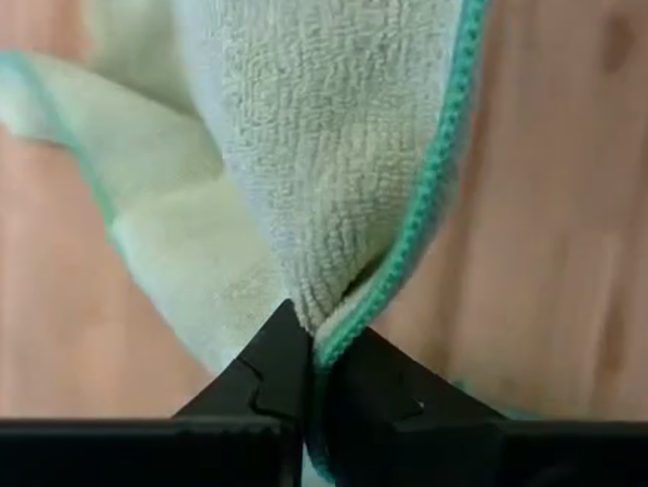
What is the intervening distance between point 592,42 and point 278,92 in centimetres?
28.2

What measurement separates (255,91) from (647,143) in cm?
29.9

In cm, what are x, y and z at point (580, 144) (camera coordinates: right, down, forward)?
(15.5, -6.0, 30.9)

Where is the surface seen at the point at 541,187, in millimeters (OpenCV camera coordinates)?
(134, -34, 312)

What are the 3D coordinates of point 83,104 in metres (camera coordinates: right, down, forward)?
(-0.150, -0.087, 0.285)

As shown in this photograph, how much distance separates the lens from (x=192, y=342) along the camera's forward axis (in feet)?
1.000

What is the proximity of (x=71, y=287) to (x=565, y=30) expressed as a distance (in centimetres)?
35.5

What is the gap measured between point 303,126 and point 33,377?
1.077 feet

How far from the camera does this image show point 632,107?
12.06 inches

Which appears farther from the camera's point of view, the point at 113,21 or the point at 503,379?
the point at 503,379

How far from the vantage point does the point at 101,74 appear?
29.4cm

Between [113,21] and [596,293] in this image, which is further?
[596,293]

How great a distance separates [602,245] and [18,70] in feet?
1.266

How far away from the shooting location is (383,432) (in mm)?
62

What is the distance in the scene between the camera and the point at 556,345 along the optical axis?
1.060 ft

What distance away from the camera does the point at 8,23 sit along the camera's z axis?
29.4cm

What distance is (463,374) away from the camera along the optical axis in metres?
0.325

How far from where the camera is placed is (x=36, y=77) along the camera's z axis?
0.287 m

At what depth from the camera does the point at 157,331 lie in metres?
0.320

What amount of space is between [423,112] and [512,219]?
0.791 feet
